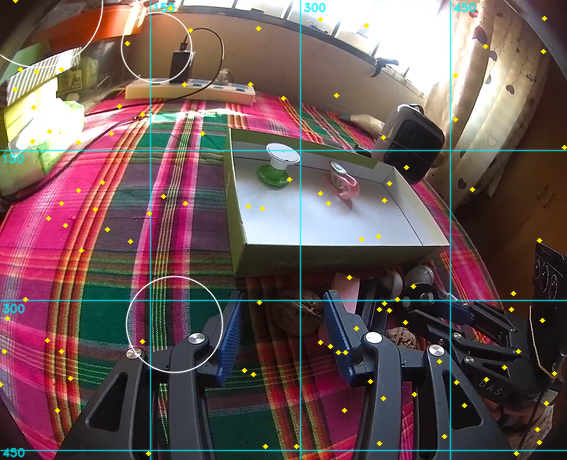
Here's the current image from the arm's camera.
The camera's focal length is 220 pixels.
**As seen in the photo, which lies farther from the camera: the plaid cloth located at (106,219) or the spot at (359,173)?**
The spot at (359,173)

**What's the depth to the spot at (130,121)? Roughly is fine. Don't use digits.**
Twenty-one centimetres

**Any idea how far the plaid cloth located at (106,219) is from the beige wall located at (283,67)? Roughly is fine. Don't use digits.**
Fifty-seven centimetres

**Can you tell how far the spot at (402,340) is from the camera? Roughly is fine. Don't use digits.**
Twelve centimetres

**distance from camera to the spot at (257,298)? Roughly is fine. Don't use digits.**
Fourteen centimetres

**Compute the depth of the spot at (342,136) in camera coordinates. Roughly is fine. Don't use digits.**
Forty-one centimetres

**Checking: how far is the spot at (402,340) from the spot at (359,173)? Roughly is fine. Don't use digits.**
Twenty-three centimetres

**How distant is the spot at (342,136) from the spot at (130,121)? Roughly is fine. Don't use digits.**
Thirty-nine centimetres

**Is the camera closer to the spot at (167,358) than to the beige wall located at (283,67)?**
Yes

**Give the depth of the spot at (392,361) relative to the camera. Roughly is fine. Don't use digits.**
Six centimetres

